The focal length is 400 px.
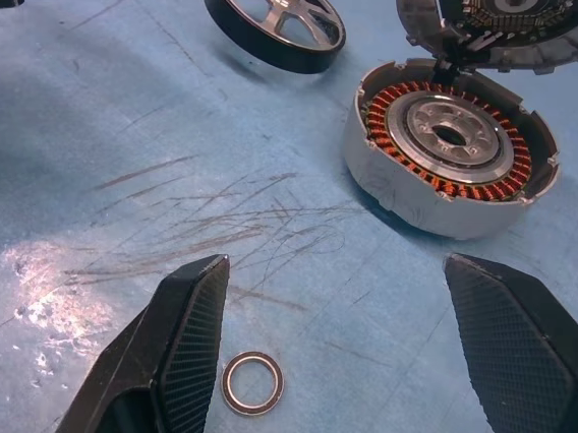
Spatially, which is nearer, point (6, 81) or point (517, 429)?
point (517, 429)

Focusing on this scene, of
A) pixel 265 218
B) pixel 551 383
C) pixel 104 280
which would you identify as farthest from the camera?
pixel 265 218

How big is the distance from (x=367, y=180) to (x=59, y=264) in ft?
0.423

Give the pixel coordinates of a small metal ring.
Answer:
(252,382)

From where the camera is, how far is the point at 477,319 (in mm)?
87

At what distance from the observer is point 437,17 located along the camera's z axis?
0.182 meters

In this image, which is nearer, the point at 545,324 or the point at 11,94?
the point at 545,324

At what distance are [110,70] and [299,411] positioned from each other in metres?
0.187

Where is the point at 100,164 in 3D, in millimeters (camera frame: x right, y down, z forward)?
(-82, -23, 173)

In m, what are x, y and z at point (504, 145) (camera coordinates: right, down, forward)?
(0.102, -0.033, 0.187)

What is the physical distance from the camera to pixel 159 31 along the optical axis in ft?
0.757

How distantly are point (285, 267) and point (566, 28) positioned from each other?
0.504 feet

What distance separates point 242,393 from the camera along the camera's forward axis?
0.131 m

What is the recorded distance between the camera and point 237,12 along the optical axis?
0.207 meters

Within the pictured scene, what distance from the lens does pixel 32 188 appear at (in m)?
0.160

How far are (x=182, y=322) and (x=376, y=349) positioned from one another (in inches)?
3.82

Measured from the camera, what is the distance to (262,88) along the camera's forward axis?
0.725ft

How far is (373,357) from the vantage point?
0.478 feet
